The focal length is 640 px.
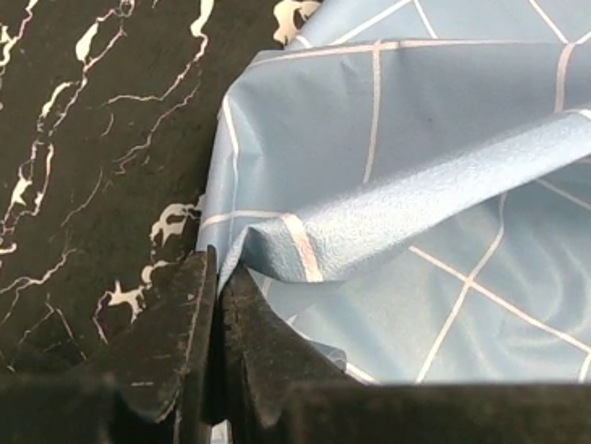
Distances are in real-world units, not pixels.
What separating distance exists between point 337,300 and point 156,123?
15.0 cm

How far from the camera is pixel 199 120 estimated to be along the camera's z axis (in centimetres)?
38.0

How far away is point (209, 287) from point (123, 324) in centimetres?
24.8

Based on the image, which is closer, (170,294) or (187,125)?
(170,294)

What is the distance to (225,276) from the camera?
0.434ft

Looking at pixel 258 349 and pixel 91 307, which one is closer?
pixel 258 349

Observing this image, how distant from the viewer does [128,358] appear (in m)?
0.086

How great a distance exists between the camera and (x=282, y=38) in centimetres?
39.6

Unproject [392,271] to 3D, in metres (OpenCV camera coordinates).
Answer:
(0.055, 0.028, 0.378)

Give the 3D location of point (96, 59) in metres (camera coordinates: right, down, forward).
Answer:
(-0.123, -0.101, 0.378)

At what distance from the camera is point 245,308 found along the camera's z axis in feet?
0.364

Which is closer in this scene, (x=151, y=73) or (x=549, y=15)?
(x=151, y=73)

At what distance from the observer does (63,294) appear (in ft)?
1.157

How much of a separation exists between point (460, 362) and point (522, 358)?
0.117 ft

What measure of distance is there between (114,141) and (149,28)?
7.7 cm

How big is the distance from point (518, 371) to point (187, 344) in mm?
325

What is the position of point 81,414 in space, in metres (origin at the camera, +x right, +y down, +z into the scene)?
(-0.012, 0.011, 0.034)

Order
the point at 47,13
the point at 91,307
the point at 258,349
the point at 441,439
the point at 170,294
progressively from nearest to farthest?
1. the point at 441,439
2. the point at 258,349
3. the point at 170,294
4. the point at 91,307
5. the point at 47,13

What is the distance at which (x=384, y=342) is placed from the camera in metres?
0.370

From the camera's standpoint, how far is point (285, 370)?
0.278ft

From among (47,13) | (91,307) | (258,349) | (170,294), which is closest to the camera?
(258,349)

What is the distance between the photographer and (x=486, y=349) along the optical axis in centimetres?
37.8

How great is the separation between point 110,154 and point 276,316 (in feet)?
0.948
